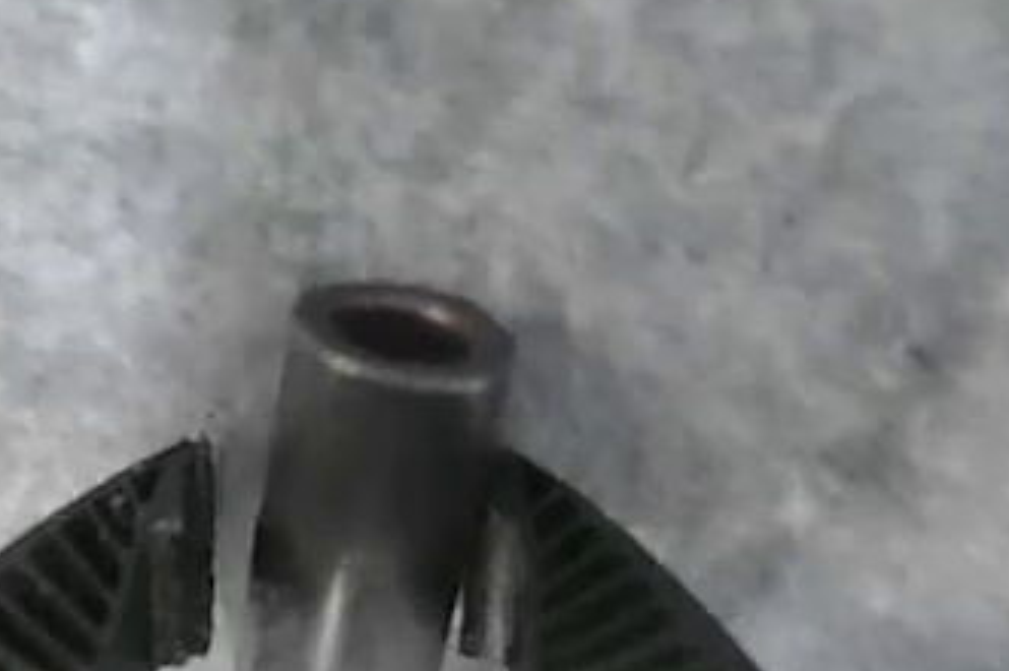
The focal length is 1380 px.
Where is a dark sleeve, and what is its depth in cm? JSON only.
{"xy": [391, 428], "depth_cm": 10.7}
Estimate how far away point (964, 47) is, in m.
0.110
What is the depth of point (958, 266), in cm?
11.6
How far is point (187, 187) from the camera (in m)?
0.117
